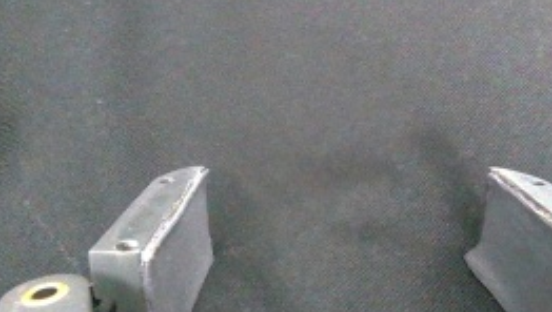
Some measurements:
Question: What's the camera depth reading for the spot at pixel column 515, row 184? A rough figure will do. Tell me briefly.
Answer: Close to 9 centimetres.

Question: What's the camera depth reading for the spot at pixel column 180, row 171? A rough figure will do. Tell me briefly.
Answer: Close to 10 centimetres.

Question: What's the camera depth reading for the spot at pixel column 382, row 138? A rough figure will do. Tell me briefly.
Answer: Close to 14 centimetres.

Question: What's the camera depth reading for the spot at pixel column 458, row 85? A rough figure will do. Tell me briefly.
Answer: Close to 15 centimetres.

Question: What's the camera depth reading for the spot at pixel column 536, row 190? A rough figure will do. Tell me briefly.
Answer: Close to 9 centimetres.

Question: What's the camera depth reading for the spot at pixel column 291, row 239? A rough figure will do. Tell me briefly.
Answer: Close to 12 centimetres.

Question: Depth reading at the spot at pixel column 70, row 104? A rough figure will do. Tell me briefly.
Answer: It's 16 centimetres away.

